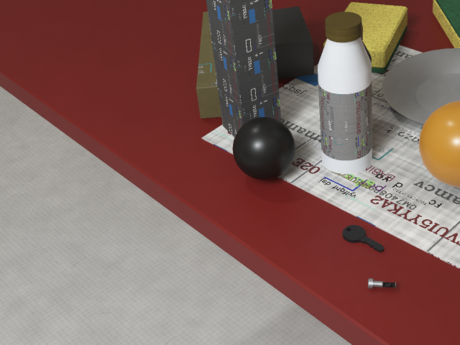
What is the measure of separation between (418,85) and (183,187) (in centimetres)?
27.2

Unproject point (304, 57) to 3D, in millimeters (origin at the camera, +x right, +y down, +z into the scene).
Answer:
(79, -122, 882)

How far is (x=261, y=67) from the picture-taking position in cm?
75.6

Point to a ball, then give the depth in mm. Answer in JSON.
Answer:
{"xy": [264, 148], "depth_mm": 718}

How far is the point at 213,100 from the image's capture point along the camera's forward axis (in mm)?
835

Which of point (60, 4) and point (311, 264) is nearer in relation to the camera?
point (311, 264)

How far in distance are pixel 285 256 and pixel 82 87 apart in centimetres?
36.9

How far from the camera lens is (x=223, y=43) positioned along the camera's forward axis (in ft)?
2.462

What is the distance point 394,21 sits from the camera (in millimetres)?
911

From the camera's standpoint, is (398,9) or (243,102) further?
(398,9)

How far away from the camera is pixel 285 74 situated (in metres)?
0.891

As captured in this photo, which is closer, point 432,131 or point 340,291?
point 340,291

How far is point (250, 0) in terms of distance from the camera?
2.342 feet

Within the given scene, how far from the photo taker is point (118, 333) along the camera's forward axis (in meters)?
1.612

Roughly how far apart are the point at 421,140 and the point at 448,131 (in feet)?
0.104

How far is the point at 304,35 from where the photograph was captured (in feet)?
2.884

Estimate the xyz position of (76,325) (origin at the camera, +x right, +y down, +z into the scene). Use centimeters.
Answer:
(-30.4, 30.2, 164.0)

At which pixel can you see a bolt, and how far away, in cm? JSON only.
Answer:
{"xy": [379, 284], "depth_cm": 63.0}

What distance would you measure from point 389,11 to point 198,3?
0.860 ft
